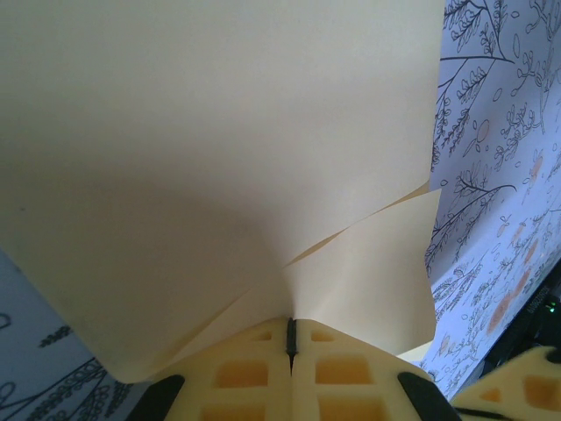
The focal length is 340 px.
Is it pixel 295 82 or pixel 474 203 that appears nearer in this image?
pixel 295 82

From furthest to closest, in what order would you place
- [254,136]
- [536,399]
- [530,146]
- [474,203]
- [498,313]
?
[498,313] > [530,146] > [474,203] > [536,399] > [254,136]

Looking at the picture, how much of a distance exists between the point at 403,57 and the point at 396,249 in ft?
0.210

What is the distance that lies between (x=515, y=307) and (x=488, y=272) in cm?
14.9

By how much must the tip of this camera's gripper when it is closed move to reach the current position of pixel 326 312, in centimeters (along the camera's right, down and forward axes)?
(1.1, -0.3, 1.1)

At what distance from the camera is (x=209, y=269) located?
71 mm

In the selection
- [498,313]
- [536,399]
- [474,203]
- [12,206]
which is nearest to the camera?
[12,206]

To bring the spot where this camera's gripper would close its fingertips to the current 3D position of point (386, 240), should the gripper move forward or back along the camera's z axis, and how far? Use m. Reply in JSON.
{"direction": "forward", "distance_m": 0.021}

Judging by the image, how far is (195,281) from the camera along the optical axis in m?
0.070

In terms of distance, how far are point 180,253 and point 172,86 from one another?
30mm

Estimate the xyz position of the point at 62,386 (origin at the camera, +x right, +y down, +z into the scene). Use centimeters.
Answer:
(-3.8, 3.0, 5.9)

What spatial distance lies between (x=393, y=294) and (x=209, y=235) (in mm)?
87

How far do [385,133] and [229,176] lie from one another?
4.9 centimetres

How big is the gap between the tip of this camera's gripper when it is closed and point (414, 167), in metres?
0.064

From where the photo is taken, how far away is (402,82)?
0.293 ft

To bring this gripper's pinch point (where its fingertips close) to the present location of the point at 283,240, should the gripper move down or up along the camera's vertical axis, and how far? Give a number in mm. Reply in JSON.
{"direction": "up", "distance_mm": 27}

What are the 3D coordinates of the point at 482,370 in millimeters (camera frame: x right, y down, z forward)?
(190, 152, 323)

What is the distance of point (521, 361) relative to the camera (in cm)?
11.4

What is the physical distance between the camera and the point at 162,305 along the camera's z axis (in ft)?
0.219

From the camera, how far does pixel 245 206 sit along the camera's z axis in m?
0.072

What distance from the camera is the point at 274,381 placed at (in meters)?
0.061

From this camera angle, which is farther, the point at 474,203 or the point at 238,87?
the point at 474,203

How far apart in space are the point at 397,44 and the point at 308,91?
30 millimetres

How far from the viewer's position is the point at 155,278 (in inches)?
2.51

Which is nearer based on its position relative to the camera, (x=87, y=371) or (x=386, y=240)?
(x=87, y=371)

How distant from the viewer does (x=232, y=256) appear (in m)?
0.074

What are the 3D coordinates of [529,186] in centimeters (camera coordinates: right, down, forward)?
(14.5, -1.5, 19.9)
